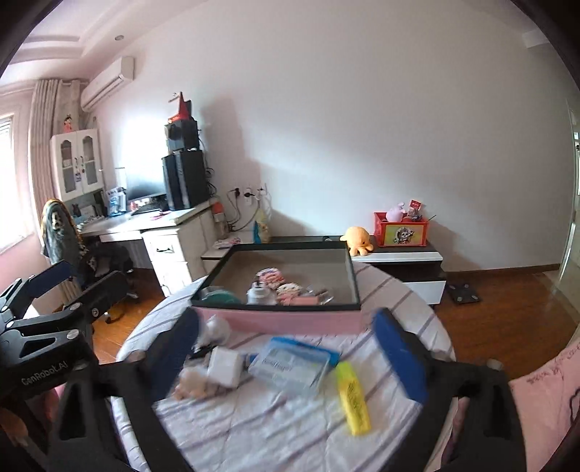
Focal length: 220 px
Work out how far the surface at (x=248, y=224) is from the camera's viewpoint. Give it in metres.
1.58
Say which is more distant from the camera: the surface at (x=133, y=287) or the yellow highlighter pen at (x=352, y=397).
surface at (x=133, y=287)
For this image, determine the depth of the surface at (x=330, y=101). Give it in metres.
1.18
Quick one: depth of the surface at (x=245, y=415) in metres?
0.21
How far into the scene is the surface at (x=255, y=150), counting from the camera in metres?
1.39
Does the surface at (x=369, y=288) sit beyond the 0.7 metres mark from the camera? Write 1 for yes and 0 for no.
0
